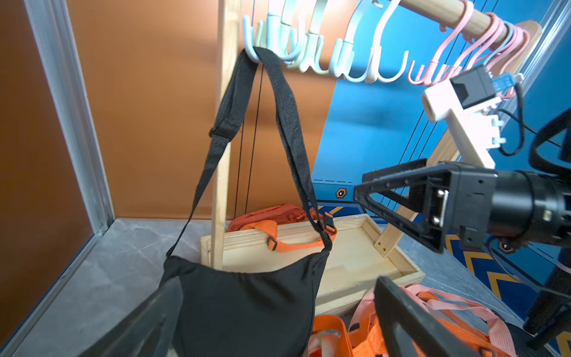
Along the approach direction, how far is the black bag near (246, 309) past the fingertips? Answer: Depth-wise, along the approach, the black bag near (246, 309) lies in front of the fingers by 5.3 in.
What's the image-vertical offset of the black bag near (246, 309) from the gripper's line in the wrist camera? Answer: From the hand camera's perspective, the black bag near (246, 309) is offset from the gripper centerline by 9.5 in down.
Left/right offset of the black bag near (246, 309) with respect to the end effector? Answer: To be in line with the black bag near (246, 309), the fingertips should slide 2.1 in left.
